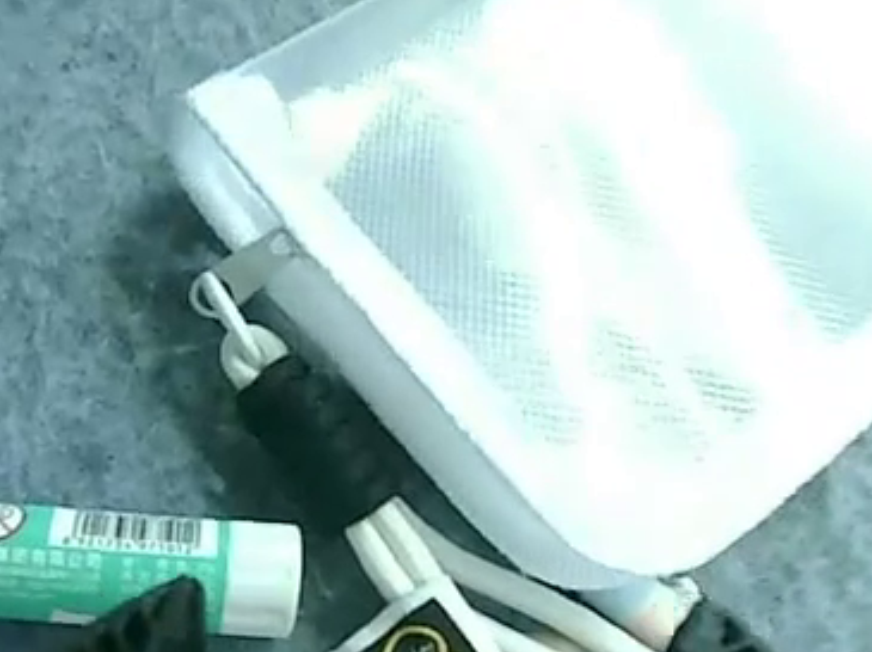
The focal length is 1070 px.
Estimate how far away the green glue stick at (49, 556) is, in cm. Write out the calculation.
Real size ≈ 1.9 cm
Edges: (44, 621), (53, 507)
Apparent size = √((53 - 44)² + (621 - 507)²) = 114 px
Depth = focal length · real size / apparent size = 1070 · 1.9 / 114 = 17.8 cm
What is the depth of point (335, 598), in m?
0.196
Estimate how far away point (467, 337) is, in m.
0.207
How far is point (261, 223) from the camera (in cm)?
21.3
